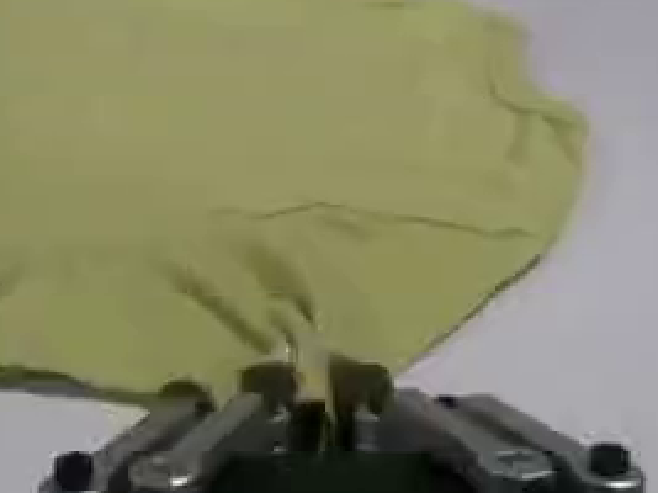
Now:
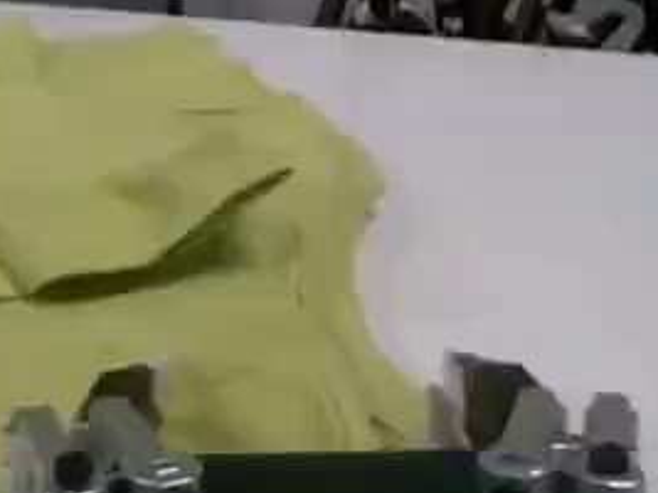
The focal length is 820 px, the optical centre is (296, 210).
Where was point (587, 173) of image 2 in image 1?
[655, 52]
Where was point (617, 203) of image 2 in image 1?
out of view
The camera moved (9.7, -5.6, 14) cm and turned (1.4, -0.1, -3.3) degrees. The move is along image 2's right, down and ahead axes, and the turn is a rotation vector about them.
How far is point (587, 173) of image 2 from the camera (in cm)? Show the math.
In image 1: (655, 52)
Lens distortion: small
With the camera's turn undone = (655, 52) rotated by (-1.4, 0.1, 3.3) degrees = (663, 93)
Shift in y = 93 - 173 = -80 px
Pixels from centre = 93 - 210 = -117 px
Depth = (focal length * move down - pixels from centre * move ahead) / shift = (820 * (-5.6) - (-117) * 14) / (-80) = (-4592 - (-1638)) / (-80) = -2954 / (-80) = 36.9 cm
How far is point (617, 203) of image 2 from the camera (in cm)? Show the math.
In image 1: out of view, so can't triangulate
Depth by eye: about 34.2 cm
